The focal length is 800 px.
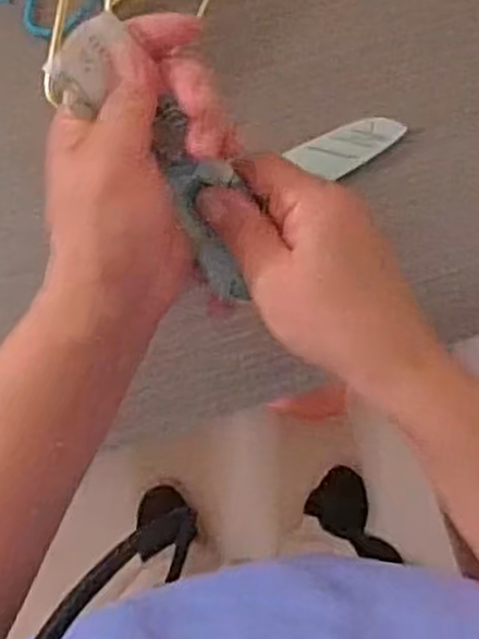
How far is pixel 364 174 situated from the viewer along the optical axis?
45.0cm

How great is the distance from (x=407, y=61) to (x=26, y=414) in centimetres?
29.3

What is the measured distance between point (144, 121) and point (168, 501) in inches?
41.49

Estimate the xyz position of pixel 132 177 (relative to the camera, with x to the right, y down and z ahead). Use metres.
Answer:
(-0.042, -0.057, 0.316)

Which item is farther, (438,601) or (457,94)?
(457,94)

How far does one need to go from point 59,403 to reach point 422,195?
9.23 inches

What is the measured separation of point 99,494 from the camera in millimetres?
1298

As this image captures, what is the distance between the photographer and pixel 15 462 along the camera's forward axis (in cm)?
33.3

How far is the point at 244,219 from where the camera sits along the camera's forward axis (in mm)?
345

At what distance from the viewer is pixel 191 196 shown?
1.145 ft

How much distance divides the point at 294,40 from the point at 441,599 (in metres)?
0.304

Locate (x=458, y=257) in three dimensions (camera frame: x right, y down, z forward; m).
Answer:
(0.125, -0.036, 0.447)

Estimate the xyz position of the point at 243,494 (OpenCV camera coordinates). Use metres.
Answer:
(0.010, 0.263, 1.326)

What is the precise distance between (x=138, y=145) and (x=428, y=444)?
166 mm

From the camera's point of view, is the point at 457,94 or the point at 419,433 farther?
the point at 457,94

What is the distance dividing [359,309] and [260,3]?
23.0 cm

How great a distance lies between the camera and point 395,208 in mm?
448

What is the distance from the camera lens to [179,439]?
1324 millimetres

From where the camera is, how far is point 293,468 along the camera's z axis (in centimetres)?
131.6

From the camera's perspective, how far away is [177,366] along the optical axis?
132.5 cm
